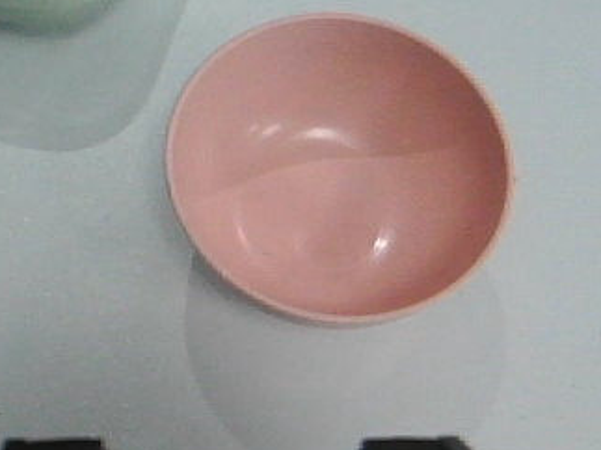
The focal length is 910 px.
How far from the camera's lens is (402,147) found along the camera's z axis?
1.332 feet

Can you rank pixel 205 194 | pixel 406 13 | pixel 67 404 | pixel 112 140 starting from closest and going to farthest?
pixel 67 404 < pixel 205 194 < pixel 112 140 < pixel 406 13

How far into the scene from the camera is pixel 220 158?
1.301ft

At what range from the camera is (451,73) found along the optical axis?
0.38 meters

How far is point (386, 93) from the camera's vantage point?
40.6cm

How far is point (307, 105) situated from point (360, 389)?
12.7 centimetres

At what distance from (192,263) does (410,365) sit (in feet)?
0.34

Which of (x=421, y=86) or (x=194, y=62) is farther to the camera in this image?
(x=194, y=62)

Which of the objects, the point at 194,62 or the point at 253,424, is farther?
the point at 194,62

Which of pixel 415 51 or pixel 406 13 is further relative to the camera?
pixel 406 13

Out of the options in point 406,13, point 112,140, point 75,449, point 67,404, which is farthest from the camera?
point 406,13

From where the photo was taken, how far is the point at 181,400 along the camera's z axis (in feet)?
1.21

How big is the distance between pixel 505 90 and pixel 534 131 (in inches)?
0.99

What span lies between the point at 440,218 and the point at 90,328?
0.15 meters

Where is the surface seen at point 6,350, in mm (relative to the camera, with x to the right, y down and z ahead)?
(-122, 52, 369)

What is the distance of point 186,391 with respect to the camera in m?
0.37

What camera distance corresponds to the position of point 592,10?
0.48m

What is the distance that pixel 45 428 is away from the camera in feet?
1.18

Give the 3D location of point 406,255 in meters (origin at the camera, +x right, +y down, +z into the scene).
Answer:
(0.043, 0.013, 0.382)

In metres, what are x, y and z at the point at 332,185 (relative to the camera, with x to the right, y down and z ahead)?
(0.014, -0.017, 0.404)

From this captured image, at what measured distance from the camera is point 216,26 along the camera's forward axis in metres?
0.45

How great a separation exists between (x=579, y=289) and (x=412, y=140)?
9.8 centimetres

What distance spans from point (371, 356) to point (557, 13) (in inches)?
8.08
